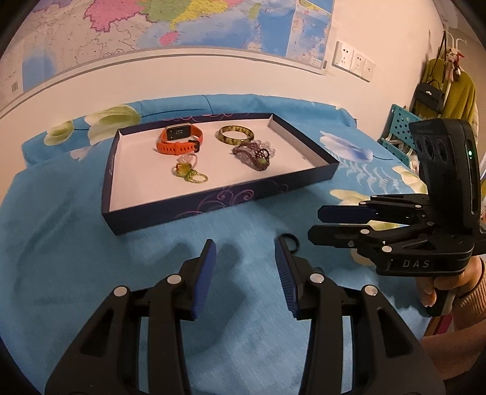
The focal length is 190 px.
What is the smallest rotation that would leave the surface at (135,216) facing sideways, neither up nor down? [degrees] 1
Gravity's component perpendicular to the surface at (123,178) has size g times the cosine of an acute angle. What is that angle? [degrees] 2
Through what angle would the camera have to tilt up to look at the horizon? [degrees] 45
